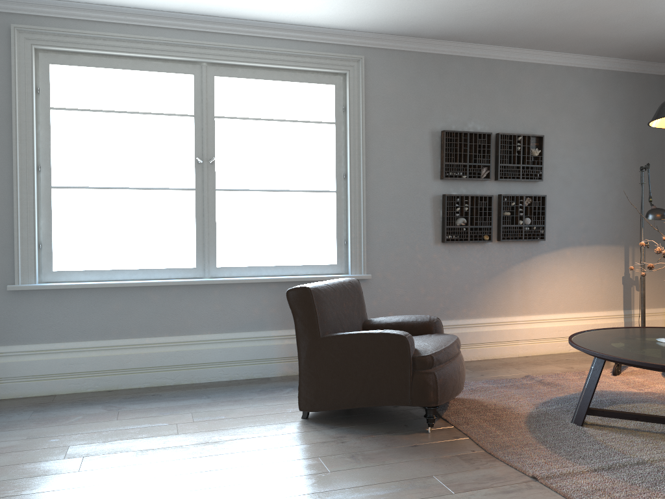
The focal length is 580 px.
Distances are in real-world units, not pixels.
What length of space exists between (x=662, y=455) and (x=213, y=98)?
3.67 m

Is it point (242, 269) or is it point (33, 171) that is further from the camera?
point (242, 269)

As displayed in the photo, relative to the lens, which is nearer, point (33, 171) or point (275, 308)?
point (33, 171)

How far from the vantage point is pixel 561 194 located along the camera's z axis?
533 cm

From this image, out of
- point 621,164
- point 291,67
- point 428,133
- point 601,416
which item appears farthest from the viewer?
point 621,164

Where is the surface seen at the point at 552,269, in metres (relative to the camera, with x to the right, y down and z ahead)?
(2.03, 0.22, 5.30)

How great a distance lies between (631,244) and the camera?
18.3ft

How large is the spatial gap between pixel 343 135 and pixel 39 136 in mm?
2268

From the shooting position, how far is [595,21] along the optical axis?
14.7ft

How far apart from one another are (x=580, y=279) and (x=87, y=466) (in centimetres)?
445

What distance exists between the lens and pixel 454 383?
129 inches

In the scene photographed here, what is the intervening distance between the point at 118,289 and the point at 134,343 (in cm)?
41

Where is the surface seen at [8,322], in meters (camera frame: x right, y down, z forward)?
(-2.24, 0.53, 3.98)

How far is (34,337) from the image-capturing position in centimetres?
403

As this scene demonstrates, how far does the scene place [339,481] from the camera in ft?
8.28

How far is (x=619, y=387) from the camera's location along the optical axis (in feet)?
13.1

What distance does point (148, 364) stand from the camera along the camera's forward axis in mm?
4209

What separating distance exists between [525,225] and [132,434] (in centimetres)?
365

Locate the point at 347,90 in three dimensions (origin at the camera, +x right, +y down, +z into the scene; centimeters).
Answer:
(12, -127, 471)

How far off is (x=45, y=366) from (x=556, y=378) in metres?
3.63

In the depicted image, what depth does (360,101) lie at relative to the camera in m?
4.70

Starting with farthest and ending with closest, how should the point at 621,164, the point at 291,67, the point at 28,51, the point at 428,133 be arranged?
1. the point at 621,164
2. the point at 428,133
3. the point at 291,67
4. the point at 28,51
